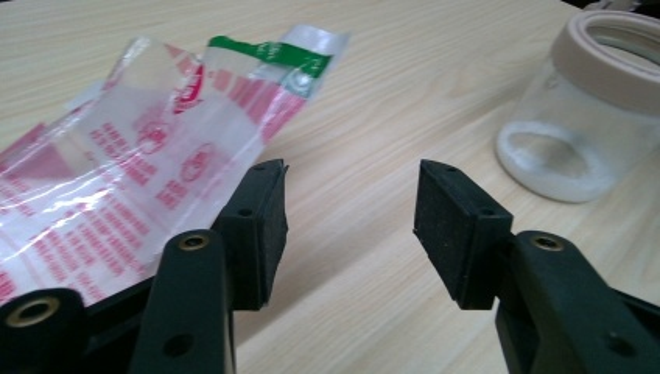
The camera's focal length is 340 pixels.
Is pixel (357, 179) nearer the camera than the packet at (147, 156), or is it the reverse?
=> The packet at (147, 156) is closer to the camera.
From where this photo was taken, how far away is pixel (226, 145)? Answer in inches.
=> 5.6 in, roughly.
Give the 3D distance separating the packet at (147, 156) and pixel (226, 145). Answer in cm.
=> 5.1 cm
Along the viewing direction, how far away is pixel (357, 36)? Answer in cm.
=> Approximately 34.5 cm.
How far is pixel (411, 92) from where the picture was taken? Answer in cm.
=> It's about 29.0 cm away.
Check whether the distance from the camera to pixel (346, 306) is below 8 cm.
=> No
